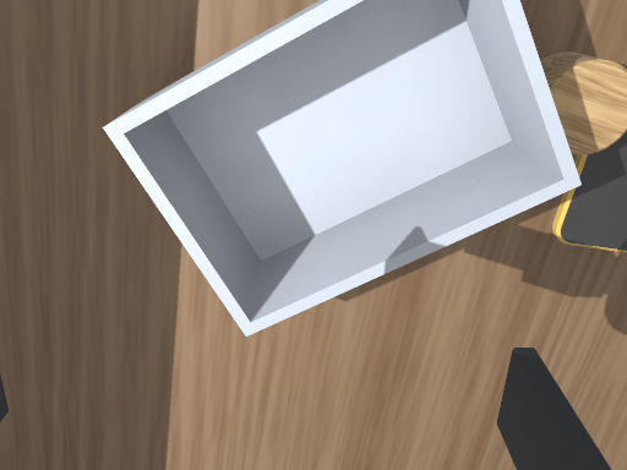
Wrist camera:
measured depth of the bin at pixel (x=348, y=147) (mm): 293
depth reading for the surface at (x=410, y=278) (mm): 329
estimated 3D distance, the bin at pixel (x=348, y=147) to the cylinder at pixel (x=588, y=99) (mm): 116
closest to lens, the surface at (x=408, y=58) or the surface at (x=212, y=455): surface at (x=408, y=58)
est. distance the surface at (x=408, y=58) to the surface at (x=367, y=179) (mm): 66
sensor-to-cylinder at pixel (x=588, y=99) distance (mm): 250
